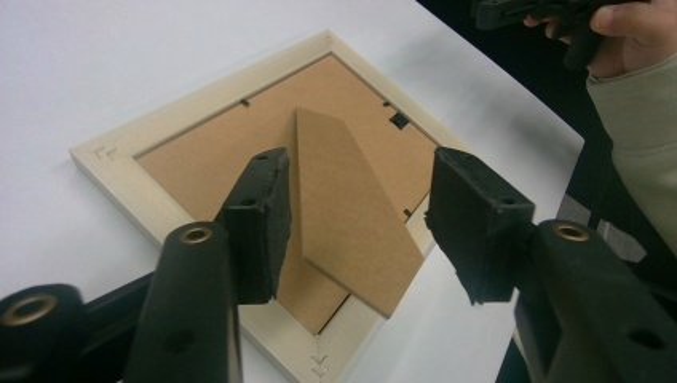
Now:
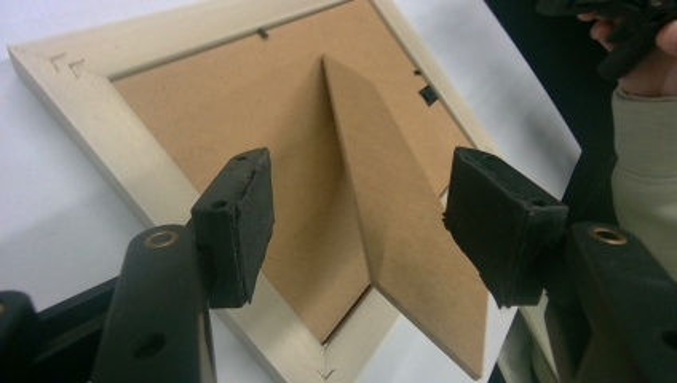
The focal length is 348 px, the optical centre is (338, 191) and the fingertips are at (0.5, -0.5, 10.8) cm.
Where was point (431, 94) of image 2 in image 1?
[402, 119]
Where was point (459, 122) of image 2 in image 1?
[432, 137]
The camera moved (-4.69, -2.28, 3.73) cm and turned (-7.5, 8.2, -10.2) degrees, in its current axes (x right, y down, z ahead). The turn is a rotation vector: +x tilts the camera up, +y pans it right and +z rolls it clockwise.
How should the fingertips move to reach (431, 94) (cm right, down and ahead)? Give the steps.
In image 1: (402, 119)
Lens distortion: small
Without the rotation = (402, 119) rotated by (7.5, -8.2, 10.2) degrees = (369, 80)
Disparity in x = 369 - 431 = -62 px
Pixels from centre = 369 - 338 = 31 px
Depth = (focal length * move right - pixels from centre * move ahead) / disparity = (348 * (-4.69) - 31 * 3.73) / (-62) = (-1632.12 - 115.63) / (-62) = -1747.75 / (-62) = 28.2 cm
Right of the camera = (x - centre x) * depth / focal length = (431 - 338) * 28.2 / 348 = 7.5 cm
Down from the camera = (y - centre y) * depth / focal length = (94 - 191) * 28.2 / 348 = -7.9 cm
From the fingertips = (right, down, depth) - fingertips = (7.5, -7.9, 28.2) - (0.5, -0.5, 10.8) = (7.0, -7.4, 17.4) cm
Would the fingertips close on that exact spot? no
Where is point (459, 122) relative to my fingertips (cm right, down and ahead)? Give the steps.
In image 1: (432, 137)
Lens distortion: small
Without the rotation = (432, 137) rotated by (7.5, -8.2, 10.2) degrees = (394, 105)
Disparity in x = 394 - 459 = -65 px
Pixels from centre = 394 - 338 = 56 px
Depth = (focal length * move right - pixels from centre * move ahead) / disparity = (348 * (-4.69) - 56 * 3.73) / (-65) = (-1632.12 - 208.88) / (-65) = -1841 / (-65) = 28.3 cm
Right of the camera = (x - centre x) * depth / focal length = (459 - 338) * 28.3 / 348 = 9.8 cm
Down from the camera = (y - centre y) * depth / focal length = (122 - 191) * 28.3 / 348 = -5.6 cm
From the fingertips = (right, down, depth) - fingertips = (9.8, -5.6, 28.3) - (0.5, -0.5, 10.8) = (9.3, -5.1, 17.5) cm
Would the fingertips close on that exact spot? no
